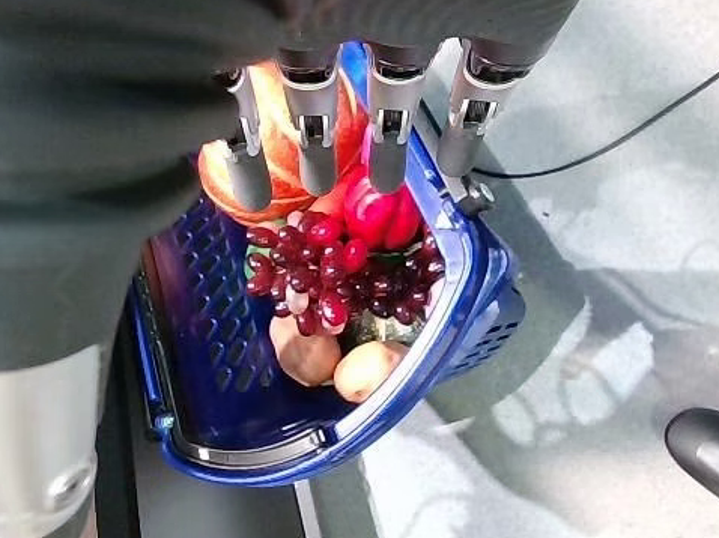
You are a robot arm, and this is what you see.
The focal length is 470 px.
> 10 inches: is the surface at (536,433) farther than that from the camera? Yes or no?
yes
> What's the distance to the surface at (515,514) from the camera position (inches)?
22.1 inches
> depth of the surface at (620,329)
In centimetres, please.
53.5 centimetres
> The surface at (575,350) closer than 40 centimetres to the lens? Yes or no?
no
